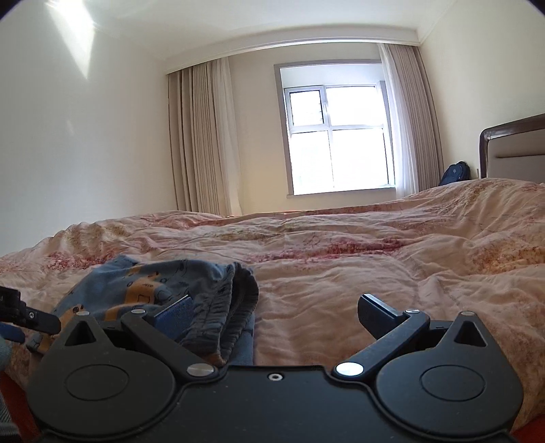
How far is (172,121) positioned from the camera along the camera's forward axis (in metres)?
2.695

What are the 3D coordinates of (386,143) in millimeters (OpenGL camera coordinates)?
(1542, 1278, -3164)

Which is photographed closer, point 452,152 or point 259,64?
point 452,152

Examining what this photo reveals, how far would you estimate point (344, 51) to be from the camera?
2426 millimetres

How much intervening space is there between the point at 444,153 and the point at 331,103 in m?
1.725

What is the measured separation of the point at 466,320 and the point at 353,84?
153.40 inches

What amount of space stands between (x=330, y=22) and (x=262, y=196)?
2.246 m

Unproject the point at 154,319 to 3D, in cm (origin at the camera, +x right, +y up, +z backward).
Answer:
(-5.0, -3.5, -9.2)

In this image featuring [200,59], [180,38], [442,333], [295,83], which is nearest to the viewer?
[442,333]

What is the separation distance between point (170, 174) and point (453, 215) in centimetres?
291.4

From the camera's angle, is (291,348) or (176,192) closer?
(291,348)

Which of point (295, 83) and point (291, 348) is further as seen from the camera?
point (295, 83)

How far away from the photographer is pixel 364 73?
109.02 inches

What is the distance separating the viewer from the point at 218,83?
2567 millimetres

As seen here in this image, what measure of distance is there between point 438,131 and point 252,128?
216.6 cm

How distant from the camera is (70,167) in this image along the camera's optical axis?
1305 mm

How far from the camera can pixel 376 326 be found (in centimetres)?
10.8

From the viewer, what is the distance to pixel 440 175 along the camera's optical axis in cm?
238.5

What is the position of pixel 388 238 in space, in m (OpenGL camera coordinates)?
(0.188, -0.005, -0.400)

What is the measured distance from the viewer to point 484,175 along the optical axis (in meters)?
1.421

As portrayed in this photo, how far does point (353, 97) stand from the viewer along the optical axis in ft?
10.373

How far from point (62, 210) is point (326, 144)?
3.152 meters

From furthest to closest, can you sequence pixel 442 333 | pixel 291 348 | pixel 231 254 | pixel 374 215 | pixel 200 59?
pixel 200 59 > pixel 374 215 > pixel 231 254 > pixel 291 348 > pixel 442 333
